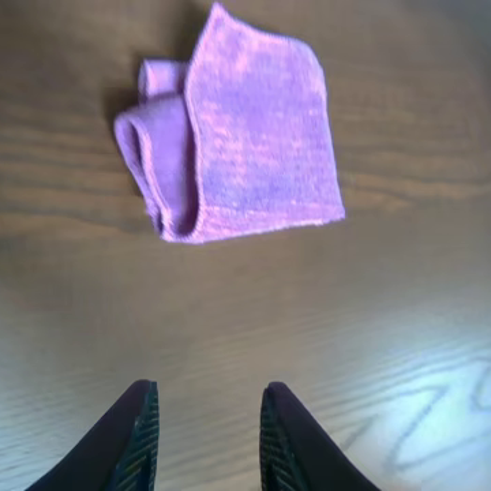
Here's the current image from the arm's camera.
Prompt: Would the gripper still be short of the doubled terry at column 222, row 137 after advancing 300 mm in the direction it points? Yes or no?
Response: No

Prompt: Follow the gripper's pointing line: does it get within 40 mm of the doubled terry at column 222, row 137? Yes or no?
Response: Yes

